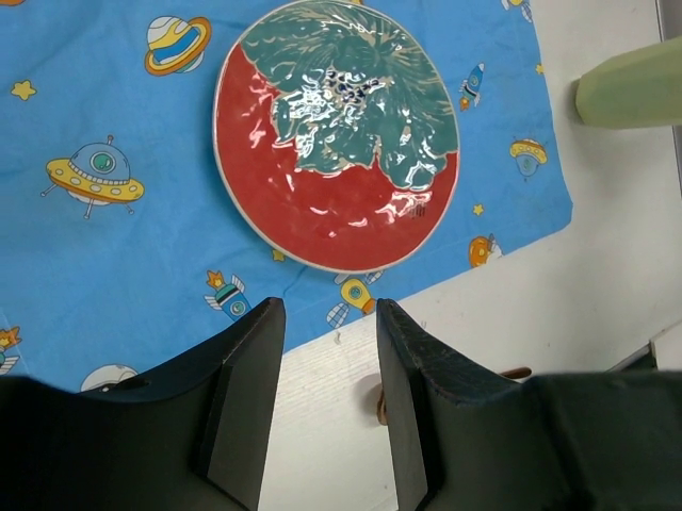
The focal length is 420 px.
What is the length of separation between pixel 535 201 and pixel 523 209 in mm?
20

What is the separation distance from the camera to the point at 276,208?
0.313 metres

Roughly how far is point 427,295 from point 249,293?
17.0 centimetres

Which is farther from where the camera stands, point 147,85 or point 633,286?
point 633,286

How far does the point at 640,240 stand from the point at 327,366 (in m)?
0.465

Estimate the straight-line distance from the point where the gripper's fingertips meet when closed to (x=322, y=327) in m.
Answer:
0.204

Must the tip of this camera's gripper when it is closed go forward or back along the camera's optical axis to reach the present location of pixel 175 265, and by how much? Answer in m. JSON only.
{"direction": "forward", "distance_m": 0.146}

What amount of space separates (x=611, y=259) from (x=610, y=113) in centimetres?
17.7

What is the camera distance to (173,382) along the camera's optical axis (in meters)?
0.075

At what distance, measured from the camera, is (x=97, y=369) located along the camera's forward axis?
0.909ft

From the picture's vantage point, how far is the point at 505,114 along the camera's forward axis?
0.430m

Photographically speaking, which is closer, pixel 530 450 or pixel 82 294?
pixel 530 450

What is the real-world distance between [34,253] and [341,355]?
0.765 feet

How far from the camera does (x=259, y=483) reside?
0.359 ft

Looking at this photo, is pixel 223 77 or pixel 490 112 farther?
pixel 490 112

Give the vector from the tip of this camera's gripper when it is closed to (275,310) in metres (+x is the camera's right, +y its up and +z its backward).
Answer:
(-0.016, 0.001, 0.018)

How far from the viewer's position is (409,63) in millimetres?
357

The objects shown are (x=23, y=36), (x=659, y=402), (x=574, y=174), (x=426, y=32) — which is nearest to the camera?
(x=659, y=402)

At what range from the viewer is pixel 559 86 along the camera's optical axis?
0.466m

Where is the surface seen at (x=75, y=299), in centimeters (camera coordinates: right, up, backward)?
(-17.6, -2.5, -27.0)

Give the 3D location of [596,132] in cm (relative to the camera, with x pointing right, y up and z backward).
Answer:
(30.4, 15.6, -49.7)

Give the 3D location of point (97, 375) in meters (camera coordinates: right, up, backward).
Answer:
(-0.165, -0.076, -0.277)

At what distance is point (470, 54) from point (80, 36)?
33.2cm

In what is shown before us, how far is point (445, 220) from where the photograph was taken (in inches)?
15.79

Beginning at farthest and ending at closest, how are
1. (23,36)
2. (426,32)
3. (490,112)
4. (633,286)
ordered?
(633,286) > (490,112) > (426,32) > (23,36)

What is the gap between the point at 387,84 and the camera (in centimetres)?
35.7

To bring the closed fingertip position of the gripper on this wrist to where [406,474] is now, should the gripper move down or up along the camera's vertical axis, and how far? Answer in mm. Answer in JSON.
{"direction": "down", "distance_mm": 26}
